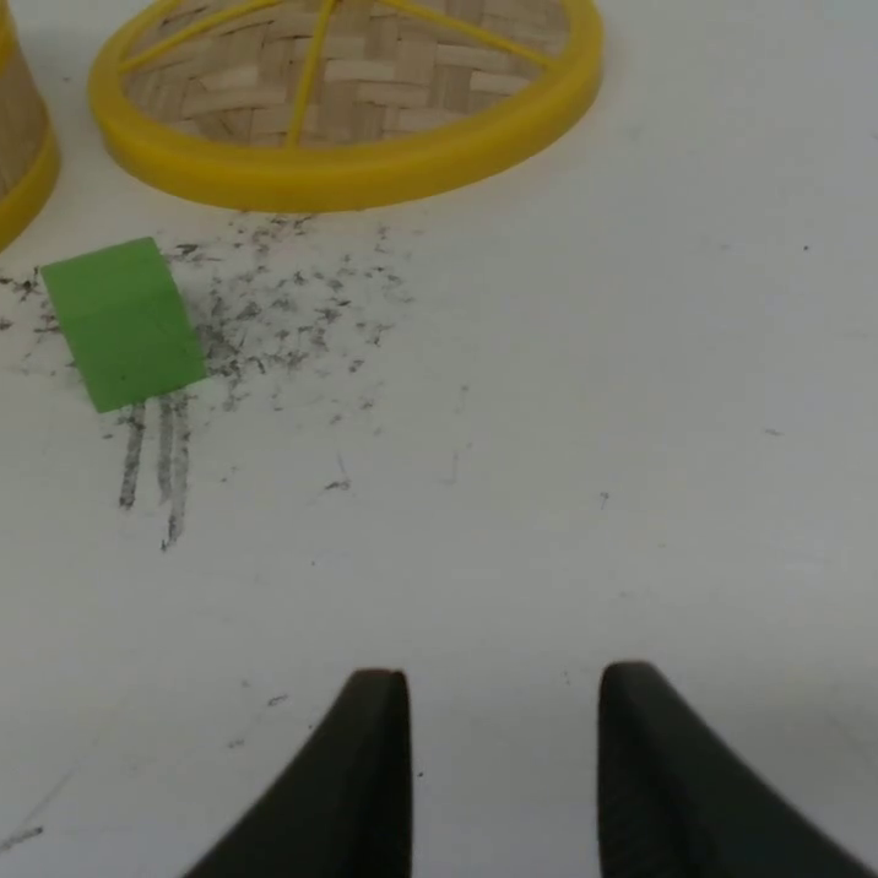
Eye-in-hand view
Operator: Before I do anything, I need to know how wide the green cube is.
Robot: ~35 mm
